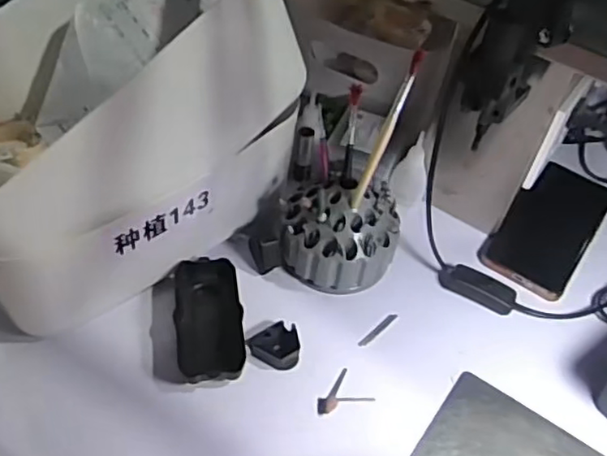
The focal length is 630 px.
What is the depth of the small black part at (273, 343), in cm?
51.1
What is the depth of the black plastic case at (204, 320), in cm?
51.3
